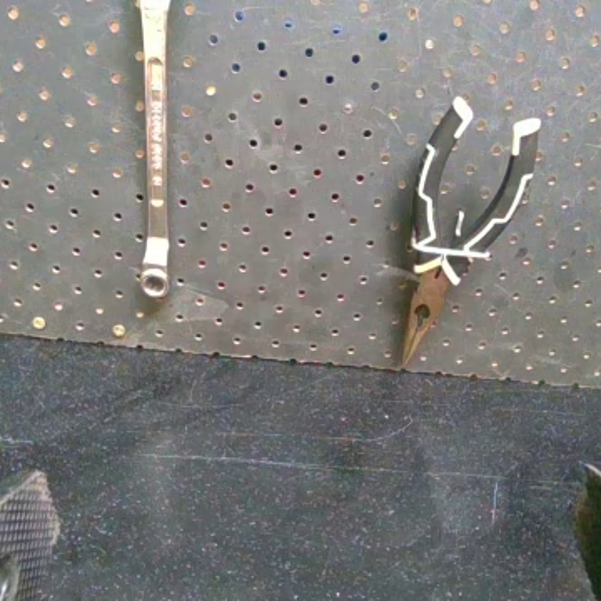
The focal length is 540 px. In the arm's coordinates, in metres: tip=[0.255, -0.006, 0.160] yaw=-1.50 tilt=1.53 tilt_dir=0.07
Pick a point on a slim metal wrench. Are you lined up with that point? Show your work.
Slim metal wrench: at (161, 151)
Spot straight below the gripper: below the image
Error right in the image ≈ -0.095 m
Error up in the image ≈ 0.239 m
Image right, in the arm's axes = (cos(yaw), sin(yaw)) = (cos(-1.50), sin(-1.50)) = (0.071, -0.997)
Image up, in the arm's axes = (-sin(yaw), cos(yaw)) = (0.997, 0.071)
Move = error right · image right + error up · image up = -0.095 · (0.071, -0.997) + 0.239 · (0.997, 0.071) = (0.232, 0.112) m
Target = tip + move = (0.255, -0.006) + (0.232, 0.112) = (0.487, 0.106) m
Distance to move = √(0.232² + 0.112²) = 0.258 m
Lined up (within 0.02 m)? 0.258 ≥ 0.02, so no
